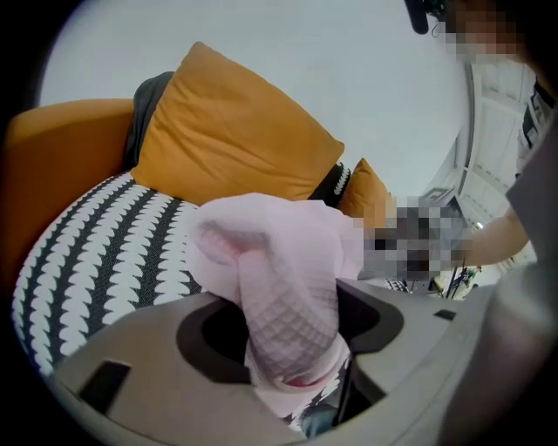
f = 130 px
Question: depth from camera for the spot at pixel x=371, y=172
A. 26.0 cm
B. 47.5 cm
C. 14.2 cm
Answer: B

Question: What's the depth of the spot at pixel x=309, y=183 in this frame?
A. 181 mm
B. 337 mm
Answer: B

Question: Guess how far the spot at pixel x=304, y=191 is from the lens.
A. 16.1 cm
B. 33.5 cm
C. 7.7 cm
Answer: B

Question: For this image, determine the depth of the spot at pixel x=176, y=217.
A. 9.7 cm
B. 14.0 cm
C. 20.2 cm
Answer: C

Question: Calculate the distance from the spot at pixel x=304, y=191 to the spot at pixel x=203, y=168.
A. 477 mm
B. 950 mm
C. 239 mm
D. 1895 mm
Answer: C

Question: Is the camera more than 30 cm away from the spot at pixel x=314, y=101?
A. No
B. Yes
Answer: B

